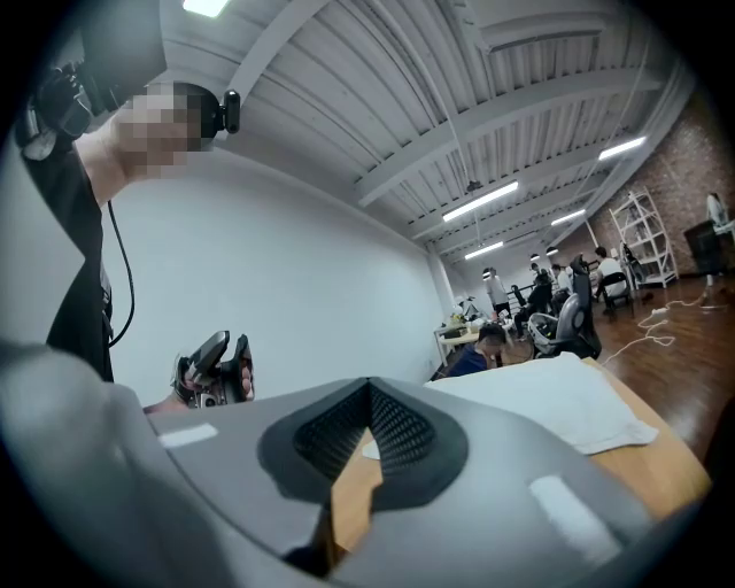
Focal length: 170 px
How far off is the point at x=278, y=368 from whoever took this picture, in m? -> I'd estimate 0.974 m.
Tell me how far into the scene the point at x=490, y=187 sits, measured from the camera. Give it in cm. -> Close to 249.0 cm.
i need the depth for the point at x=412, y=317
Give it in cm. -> Somewhere near 267.0 cm.
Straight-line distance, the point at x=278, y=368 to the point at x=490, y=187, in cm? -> I'd say 399.7 cm.
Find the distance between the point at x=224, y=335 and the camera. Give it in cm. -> About 20.4 cm.
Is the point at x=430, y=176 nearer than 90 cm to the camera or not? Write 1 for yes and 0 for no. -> 0
